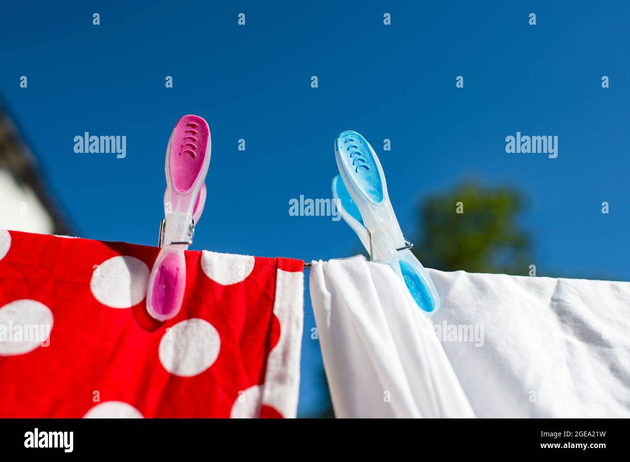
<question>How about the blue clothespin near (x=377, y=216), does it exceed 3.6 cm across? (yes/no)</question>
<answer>No.</answer>
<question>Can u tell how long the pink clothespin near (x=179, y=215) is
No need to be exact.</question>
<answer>~7 cm.</answer>
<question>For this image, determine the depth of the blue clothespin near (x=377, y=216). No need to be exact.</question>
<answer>~27 cm.</answer>
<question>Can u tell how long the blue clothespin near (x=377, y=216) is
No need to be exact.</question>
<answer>~8 cm.</answer>
